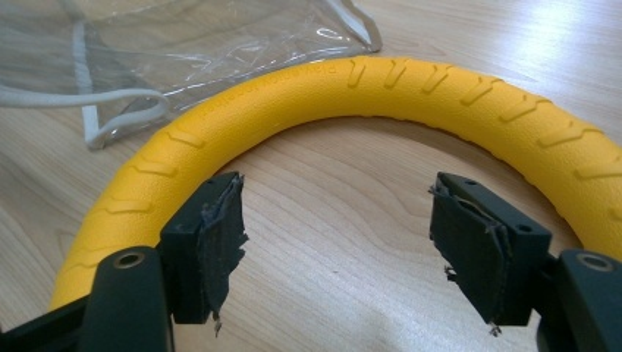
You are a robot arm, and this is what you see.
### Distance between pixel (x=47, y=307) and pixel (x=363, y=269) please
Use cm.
17.0 centimetres

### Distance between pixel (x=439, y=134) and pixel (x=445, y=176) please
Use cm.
14.0 centimetres

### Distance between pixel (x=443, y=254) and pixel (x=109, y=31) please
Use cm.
38.1 centimetres

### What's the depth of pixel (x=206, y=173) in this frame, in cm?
19.7 centimetres

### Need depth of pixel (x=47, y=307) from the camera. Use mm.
169 millimetres

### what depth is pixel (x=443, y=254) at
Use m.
0.093 metres

